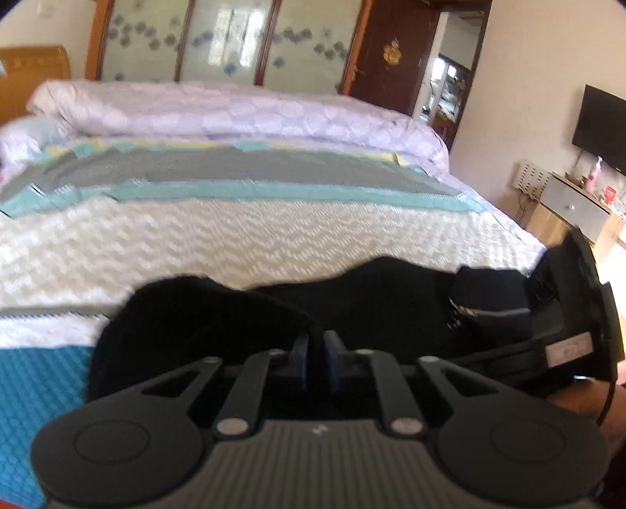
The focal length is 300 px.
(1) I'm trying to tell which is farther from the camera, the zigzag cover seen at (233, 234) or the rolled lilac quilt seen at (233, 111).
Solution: It would be the rolled lilac quilt.
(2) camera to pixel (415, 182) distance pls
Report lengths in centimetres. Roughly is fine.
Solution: Somewhere near 83cm.
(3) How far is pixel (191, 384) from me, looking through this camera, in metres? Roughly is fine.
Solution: 0.07m, roughly.
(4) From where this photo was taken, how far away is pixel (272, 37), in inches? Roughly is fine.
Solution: 69in.
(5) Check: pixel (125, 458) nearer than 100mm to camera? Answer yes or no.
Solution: yes
